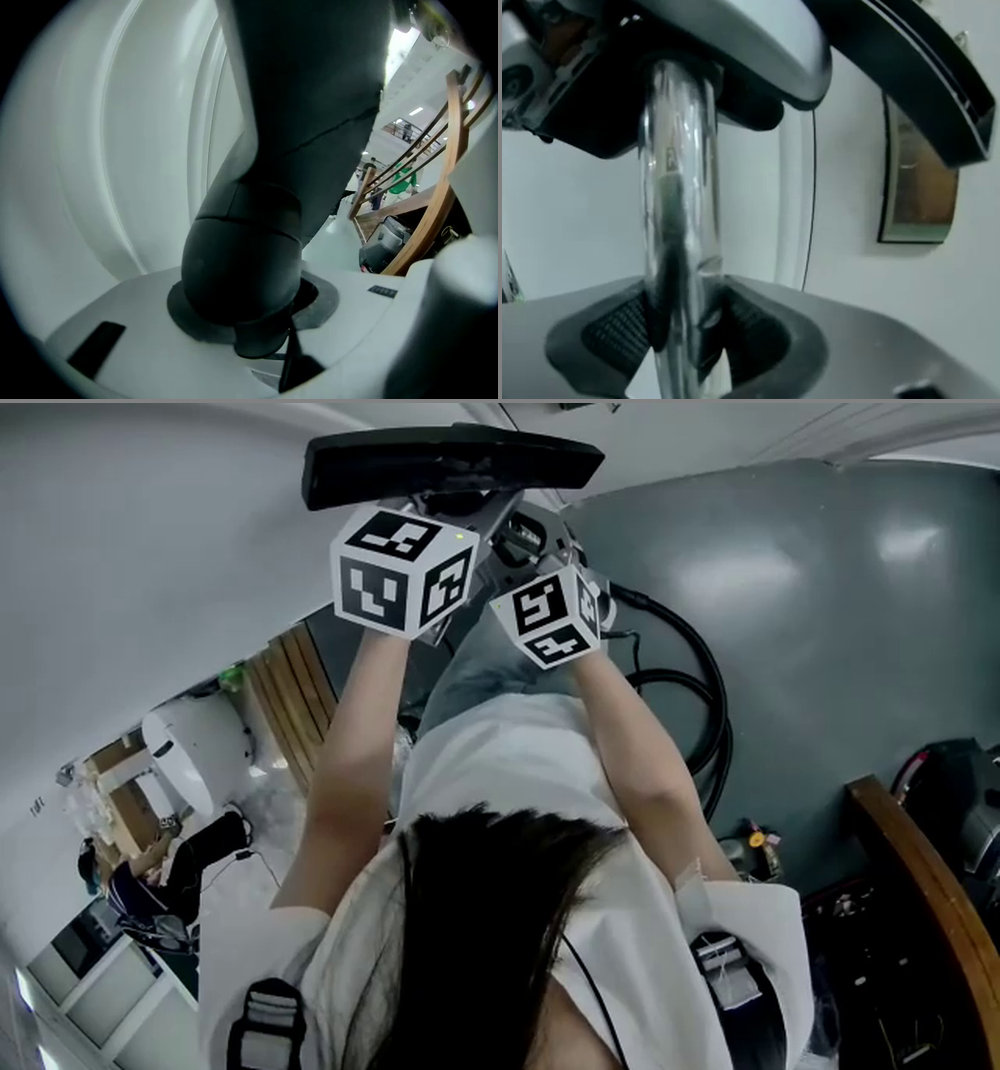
* **the chrome vacuum wand near <675, 181> depth from viewpoint (millimetres):** 69
* **the spot at <659, 148> camera range (millimetres):** 67
* **the spot at <716, 286> z distance from camera (millimetres):** 80
* **farther one between the spot at <600, 271> and the spot at <796, 213>:** spot at <600, 271>
* **depth reading for the spot at <681, 130> (millimetres):** 69
* **the spot at <707, 228> camera depth (millimetres):** 75
* **est. distance the spot at <681, 130> to the spot at <590, 249> (millimetres):** 326
* **depth of the spot at <590, 249> (millimetres):** 253
